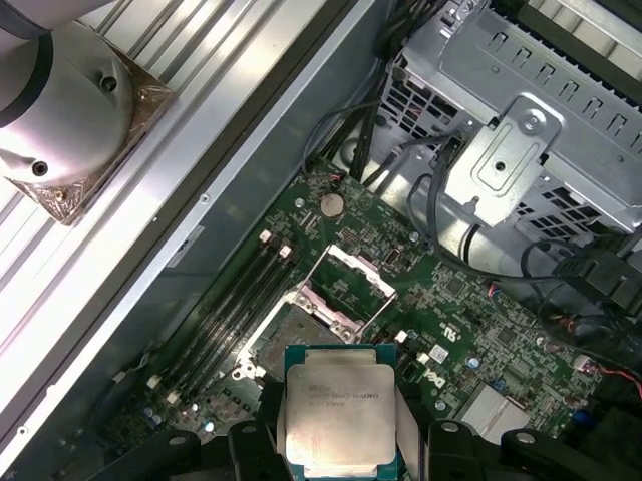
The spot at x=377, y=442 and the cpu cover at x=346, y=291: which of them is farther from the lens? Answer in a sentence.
Depth comparison of the spot at x=377, y=442 and the cpu cover at x=346, y=291: the farther is the cpu cover at x=346, y=291.
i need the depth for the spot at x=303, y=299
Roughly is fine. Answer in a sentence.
The z-distance from the camera to the spot at x=303, y=299 is 0.33 m.
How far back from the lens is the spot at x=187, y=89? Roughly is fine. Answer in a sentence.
From the viewpoint of this photo, the spot at x=187, y=89 is 0.37 m away.
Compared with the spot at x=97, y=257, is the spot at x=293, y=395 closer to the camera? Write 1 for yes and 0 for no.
1
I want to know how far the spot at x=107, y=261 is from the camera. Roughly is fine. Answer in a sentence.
Seen from the camera, the spot at x=107, y=261 lies at a depth of 0.36 m.
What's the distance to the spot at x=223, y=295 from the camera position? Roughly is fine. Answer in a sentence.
From the lens, the spot at x=223, y=295 is about 0.33 m away.
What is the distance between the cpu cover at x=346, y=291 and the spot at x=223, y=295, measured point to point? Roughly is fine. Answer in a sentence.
In the real scene, the cpu cover at x=346, y=291 and the spot at x=223, y=295 are separated by 0.10 m, point to point.
